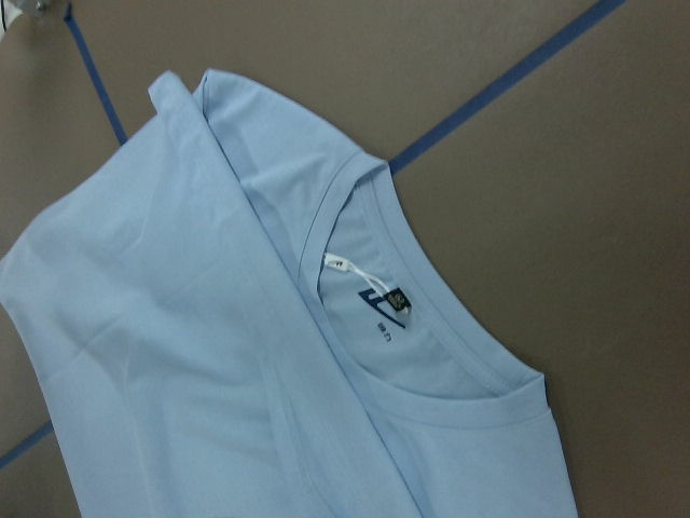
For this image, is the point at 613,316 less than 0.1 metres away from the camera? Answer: No.
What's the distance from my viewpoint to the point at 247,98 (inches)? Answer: 15.1 inches.
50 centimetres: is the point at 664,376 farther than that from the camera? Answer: No.
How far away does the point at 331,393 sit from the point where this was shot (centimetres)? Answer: 32.9 centimetres.
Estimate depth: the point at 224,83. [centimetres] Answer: 39.6 centimetres.
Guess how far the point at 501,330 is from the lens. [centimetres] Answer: 28.8 centimetres.
